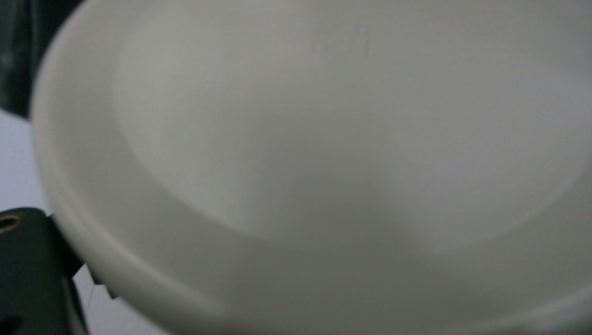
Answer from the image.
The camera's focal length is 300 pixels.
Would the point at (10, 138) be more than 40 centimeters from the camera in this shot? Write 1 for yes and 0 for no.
0
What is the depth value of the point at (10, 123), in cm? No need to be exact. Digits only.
27
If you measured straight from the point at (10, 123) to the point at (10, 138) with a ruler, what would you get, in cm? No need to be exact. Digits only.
2
